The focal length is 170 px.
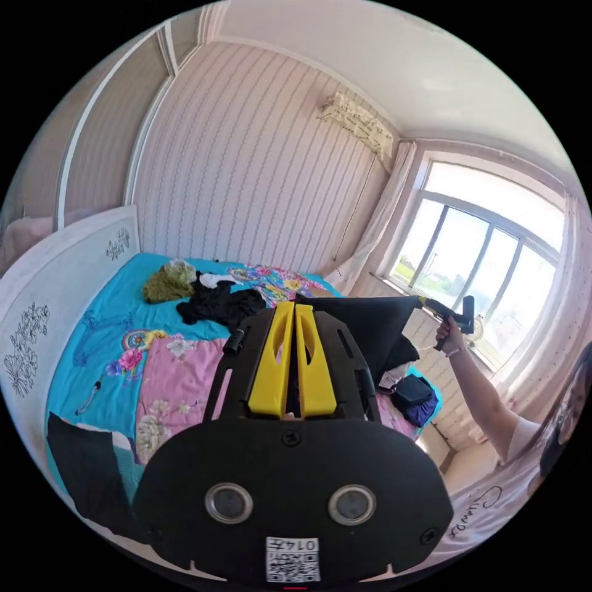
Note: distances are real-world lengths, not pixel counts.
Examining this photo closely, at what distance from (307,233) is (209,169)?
1.40 meters

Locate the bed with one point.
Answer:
[98,308]

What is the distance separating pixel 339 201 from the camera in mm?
2055

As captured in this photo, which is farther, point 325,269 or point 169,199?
point 325,269

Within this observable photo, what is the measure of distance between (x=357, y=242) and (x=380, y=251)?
40.0cm

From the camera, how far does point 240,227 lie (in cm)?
178.9

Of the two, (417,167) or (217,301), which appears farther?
(417,167)

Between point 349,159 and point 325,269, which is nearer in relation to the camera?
point 349,159

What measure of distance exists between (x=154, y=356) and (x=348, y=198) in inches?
102.39

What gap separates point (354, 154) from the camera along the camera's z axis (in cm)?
171.5

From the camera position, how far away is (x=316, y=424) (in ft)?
0.16

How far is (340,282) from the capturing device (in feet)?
8.21

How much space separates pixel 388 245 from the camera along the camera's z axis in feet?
7.22

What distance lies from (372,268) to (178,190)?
265.3 cm

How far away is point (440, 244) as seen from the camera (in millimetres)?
1725

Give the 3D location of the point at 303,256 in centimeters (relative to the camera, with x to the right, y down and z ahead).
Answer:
(6.2, -62.2, 233.3)

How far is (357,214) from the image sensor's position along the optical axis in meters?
2.27

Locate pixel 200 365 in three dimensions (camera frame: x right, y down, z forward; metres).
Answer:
(-0.476, 0.305, 0.728)
